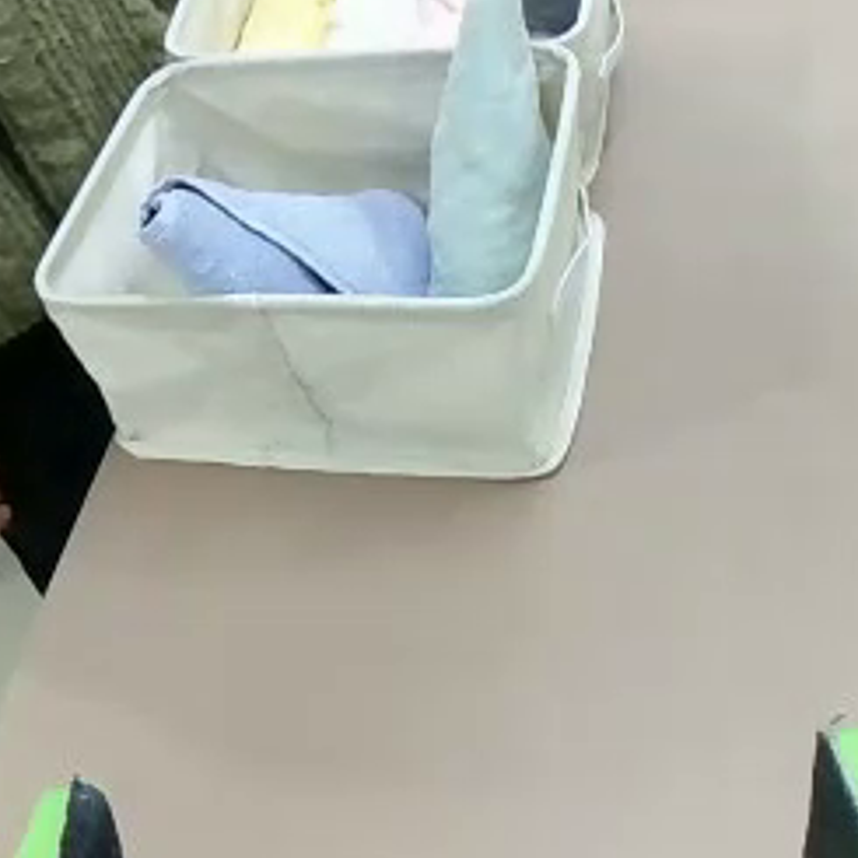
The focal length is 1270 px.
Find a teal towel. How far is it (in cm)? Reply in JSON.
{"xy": [488, 148], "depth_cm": 67.5}
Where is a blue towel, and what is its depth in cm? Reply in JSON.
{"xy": [232, 239], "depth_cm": 64.4}
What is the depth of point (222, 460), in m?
0.754
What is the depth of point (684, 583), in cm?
63.4
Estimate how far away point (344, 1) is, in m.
0.909
